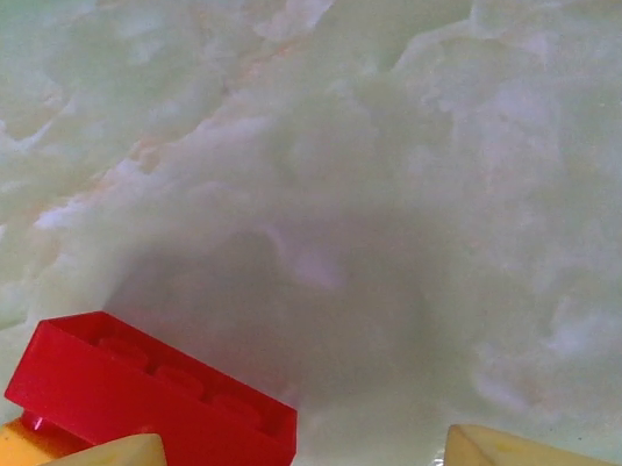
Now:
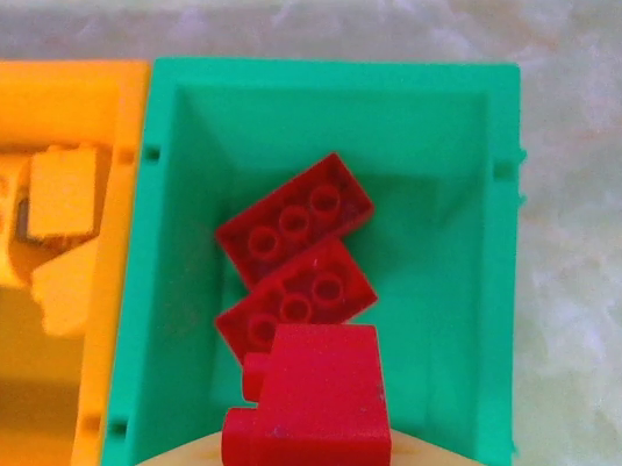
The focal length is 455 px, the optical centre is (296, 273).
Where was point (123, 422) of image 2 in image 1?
out of view
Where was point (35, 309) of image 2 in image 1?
out of view
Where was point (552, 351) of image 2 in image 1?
out of view
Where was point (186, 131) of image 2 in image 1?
out of view
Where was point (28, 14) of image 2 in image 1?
out of view
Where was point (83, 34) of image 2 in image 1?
out of view
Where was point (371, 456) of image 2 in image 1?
on the gripper
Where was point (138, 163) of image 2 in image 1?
out of view
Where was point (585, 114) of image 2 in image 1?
out of view
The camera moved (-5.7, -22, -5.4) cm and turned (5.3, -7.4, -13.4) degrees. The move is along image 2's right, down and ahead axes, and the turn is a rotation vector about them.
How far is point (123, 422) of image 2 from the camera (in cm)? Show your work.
Match in image 1: out of view, so can't triangulate
Depth by eye ≈ 14.1 cm
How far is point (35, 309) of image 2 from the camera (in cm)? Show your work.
Match in image 1: out of view, so can't triangulate
Depth by eye ≈ 23.0 cm
